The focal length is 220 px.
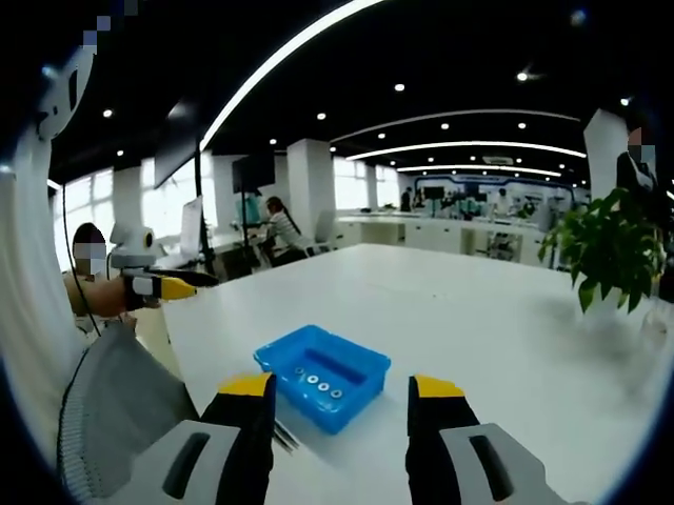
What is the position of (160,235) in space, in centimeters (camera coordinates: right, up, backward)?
(-311.9, 61.3, -290.8)

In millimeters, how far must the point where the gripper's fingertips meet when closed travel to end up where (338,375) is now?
217

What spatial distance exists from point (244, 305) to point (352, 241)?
2842 millimetres

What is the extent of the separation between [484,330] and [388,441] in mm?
318

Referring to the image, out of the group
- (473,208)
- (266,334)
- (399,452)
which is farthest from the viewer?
(473,208)

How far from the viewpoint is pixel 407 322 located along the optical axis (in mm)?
460

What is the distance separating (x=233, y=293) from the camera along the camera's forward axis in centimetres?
68.7

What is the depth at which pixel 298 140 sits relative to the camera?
395.7 centimetres

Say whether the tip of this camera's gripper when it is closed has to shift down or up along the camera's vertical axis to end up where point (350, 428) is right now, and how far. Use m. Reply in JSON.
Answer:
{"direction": "down", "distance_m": 0.132}

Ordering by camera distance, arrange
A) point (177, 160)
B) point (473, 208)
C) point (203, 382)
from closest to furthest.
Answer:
point (203, 382), point (177, 160), point (473, 208)

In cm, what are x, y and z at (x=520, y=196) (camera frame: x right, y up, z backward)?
(418.0, 171.4, -365.0)

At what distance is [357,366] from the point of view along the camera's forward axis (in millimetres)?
310

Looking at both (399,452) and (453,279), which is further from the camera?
(453,279)

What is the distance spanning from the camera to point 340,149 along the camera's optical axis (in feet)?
15.792

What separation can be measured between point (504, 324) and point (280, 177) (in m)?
4.833

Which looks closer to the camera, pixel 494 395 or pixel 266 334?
pixel 494 395

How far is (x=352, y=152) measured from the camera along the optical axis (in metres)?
4.972

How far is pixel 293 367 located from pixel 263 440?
295 mm

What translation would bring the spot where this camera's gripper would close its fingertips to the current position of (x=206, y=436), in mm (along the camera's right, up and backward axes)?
(-47, 8, 79)

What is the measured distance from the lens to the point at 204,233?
890 mm

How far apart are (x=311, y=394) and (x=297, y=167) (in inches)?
173.79

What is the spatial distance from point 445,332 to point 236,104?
2.908 metres

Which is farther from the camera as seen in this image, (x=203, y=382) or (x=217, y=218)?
(x=217, y=218)

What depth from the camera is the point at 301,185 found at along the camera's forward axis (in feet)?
13.233

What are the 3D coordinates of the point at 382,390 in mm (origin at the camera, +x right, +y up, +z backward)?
(61, -173, -281)

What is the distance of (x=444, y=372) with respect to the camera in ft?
0.972

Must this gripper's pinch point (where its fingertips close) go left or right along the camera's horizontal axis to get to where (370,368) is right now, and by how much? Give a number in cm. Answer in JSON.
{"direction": "right", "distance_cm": 3.9}
